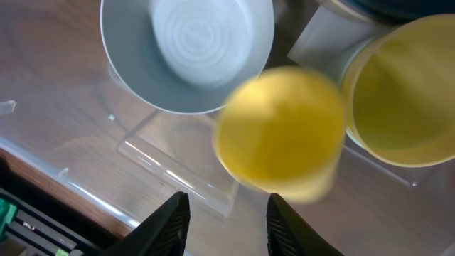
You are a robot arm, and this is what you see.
Estimate how far the yellow plastic cup near (291,92) sits to the left or right of the gripper tips. Measure in centimeters. That's 4.1 cm right.
wrist cam: the yellow plastic cup near (291,92) above or below the jaws' center line, how far
Measure in centimeters. Roughly 3.1 cm up.
From this vantage point, how far off is the yellow plastic cup near (291,92)? Measure in centimeters. It's about 14.5 cm away.
